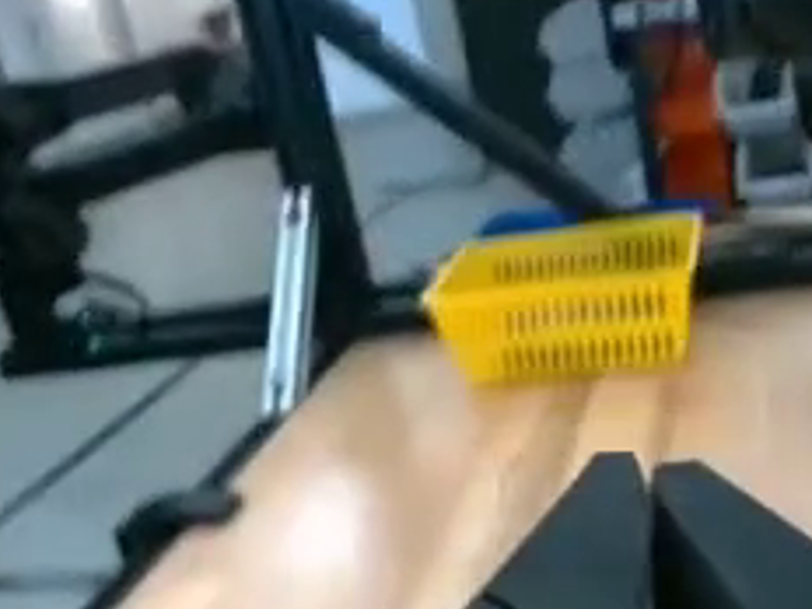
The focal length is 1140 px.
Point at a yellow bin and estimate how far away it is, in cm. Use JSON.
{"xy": [558, 302], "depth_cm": 62.2}
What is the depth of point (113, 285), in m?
0.859
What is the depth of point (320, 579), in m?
0.482
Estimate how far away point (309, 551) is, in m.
0.506
